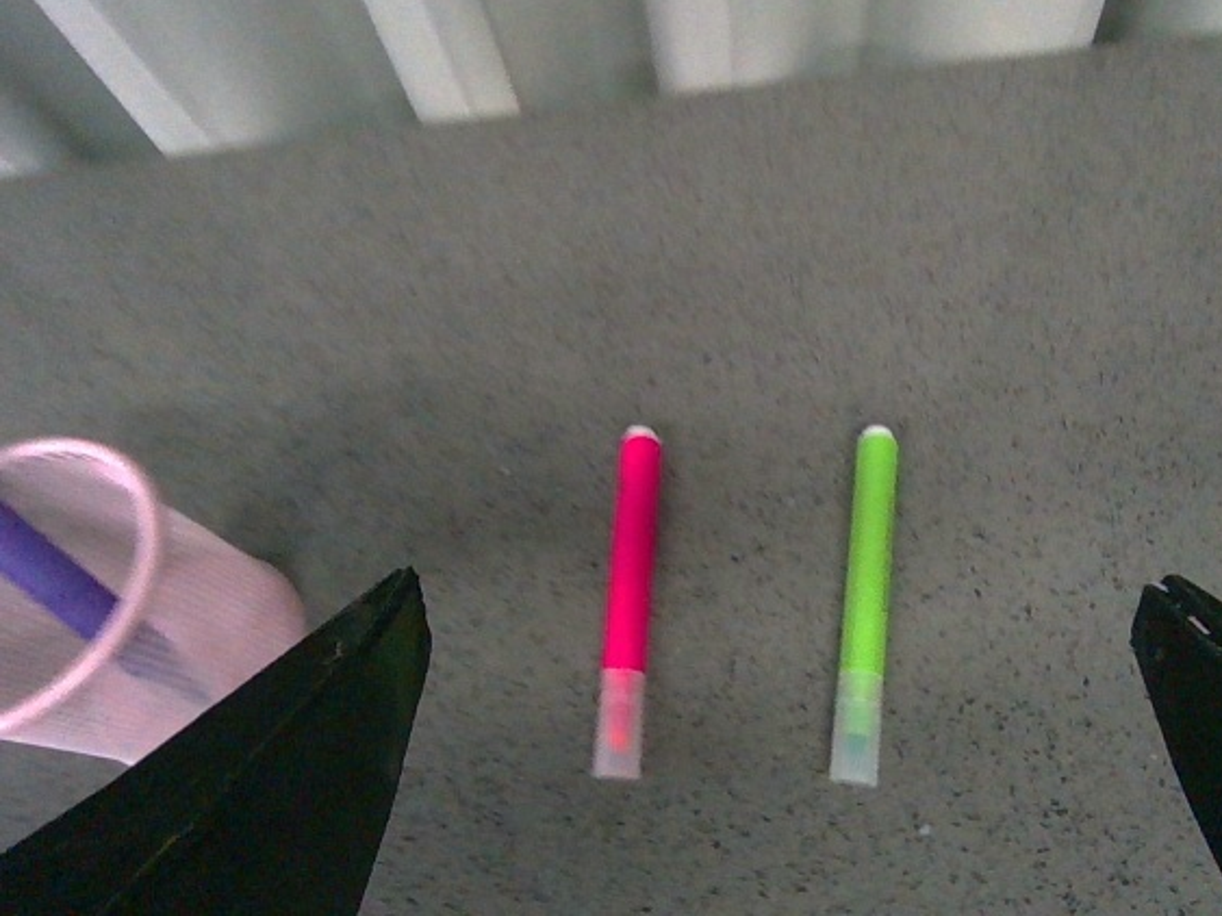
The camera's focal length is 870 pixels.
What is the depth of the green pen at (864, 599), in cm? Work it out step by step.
True span ≈ 13.2 cm
Edges: (853, 782), (875, 426)
Apparent span = √((875 − 853)² + (782 − 426)²) = 357 px
Depth = focal length × true span / apparent span = 870 × 13.2 / 357 = 32.2 cm
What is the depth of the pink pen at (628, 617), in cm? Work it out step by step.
True span ≈ 13.5 cm
Edges: (615, 778), (645, 428)
Apparent span = √((645 − 615)² + (778 − 428)²) = 351 px
Depth = focal length × true span / apparent span = 870 × 13.5 / 351 = 33.5 cm
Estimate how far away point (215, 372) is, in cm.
40.9
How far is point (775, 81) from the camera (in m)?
0.477
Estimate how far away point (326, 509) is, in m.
0.365
